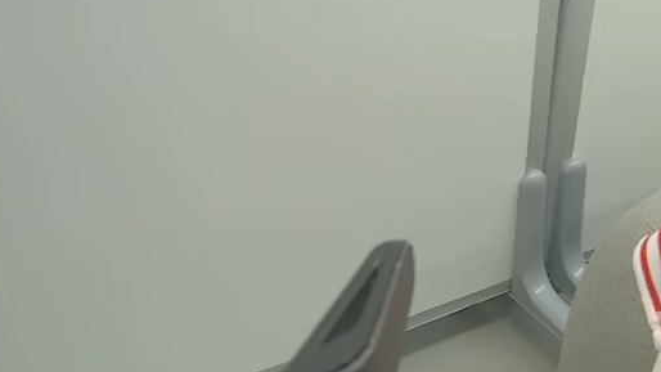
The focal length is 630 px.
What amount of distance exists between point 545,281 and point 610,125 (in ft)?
0.75

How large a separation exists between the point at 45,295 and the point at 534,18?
1.817 feet

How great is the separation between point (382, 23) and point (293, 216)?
0.21 meters

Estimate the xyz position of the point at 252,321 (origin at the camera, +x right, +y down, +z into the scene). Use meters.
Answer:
(-0.082, 0.147, 0.716)

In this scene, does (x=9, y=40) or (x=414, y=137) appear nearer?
(x=9, y=40)

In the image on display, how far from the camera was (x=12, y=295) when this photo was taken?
61.5cm

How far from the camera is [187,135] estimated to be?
2.016 ft

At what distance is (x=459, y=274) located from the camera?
80.3 cm

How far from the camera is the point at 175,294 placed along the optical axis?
0.67 meters

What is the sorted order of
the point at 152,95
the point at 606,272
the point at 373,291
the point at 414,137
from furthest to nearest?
the point at 414,137 → the point at 152,95 → the point at 606,272 → the point at 373,291

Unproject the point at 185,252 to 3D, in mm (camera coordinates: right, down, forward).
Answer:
(-134, 66, 658)

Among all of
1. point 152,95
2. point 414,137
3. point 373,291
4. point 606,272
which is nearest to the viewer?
point 373,291

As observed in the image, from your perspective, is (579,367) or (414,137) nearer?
(579,367)

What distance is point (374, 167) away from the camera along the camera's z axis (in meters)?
0.70

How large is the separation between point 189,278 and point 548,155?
444 millimetres

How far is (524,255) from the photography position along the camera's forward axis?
80.9cm

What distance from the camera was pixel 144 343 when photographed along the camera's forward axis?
67.9cm

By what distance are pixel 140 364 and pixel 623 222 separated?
0.50 m

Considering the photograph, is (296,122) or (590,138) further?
(590,138)

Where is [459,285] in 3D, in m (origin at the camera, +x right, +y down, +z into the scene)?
(0.166, 0.128, 0.811)

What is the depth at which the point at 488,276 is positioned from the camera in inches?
32.31

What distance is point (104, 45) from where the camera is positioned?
565 mm

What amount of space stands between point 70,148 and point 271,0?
8.08 inches
